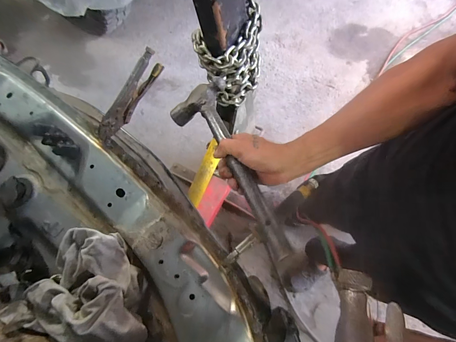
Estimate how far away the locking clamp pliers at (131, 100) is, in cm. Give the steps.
Edge pixels: (154, 51), (100, 139)
Actual span across the view ≈ 21.9 cm
Apparent span = √((154 - 100)² + (139 - 51)²) = 103 px
Focal length ≈ 250 px
Depth = focal length × actual span / apparent span = 250 × 21.9 / 103 = 53.2 cm
